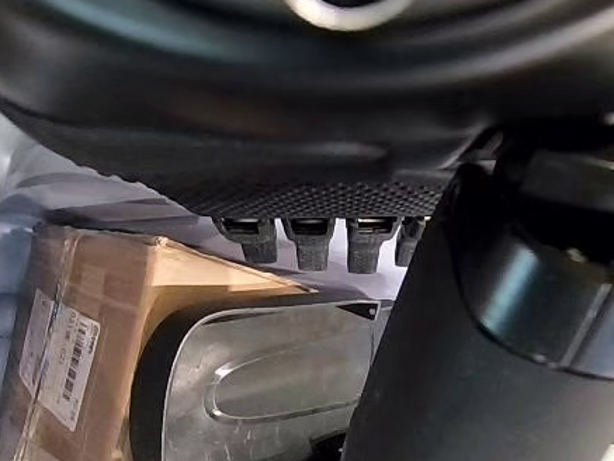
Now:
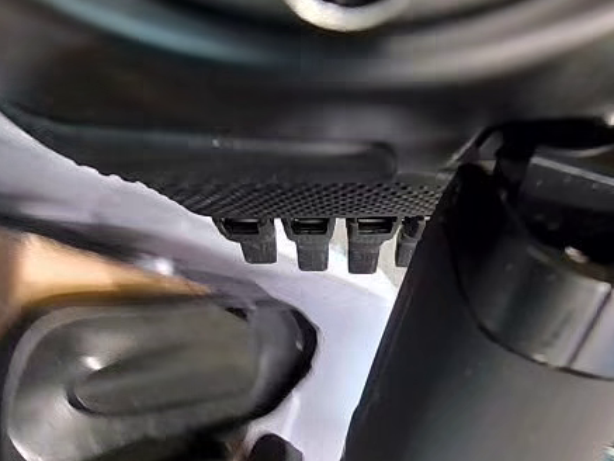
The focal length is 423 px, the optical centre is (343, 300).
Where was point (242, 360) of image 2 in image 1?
[359, 364]
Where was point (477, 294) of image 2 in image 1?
on the gripper
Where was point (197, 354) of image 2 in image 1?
[317, 358]
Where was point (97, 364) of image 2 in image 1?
[228, 369]
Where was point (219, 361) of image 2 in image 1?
[338, 366]
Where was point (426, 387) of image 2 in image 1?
on the gripper
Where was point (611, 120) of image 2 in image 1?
on the gripper
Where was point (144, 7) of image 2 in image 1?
on the gripper
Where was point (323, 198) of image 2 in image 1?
on the gripper
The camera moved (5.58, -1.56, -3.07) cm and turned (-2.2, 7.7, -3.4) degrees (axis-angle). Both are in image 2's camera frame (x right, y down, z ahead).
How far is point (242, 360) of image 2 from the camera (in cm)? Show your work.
Same point in image 1: (359, 364)
Lens distortion: small
With the camera's turn undone = (359, 364) rotated by (2.2, -7.7, 3.4) degrees = (299, 347)
Parallax in x = 299 − 242 = 57 px
Pixels from centre = 299 − 343 = -44 px
Depth = (focal length × move right − pixels from centre × move ahead) ÷ parallax = (423 × 5.58 − (-44) × (-3.07)) ÷ 57 = (2360.34 − 135.08) ÷ 57 = 2225.26 ÷ 57 = 39.0 cm
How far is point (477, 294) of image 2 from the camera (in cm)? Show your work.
Same point in image 1: it moves with the camera, so can't triangulate
Estimated depth ≈ 5.8 cm
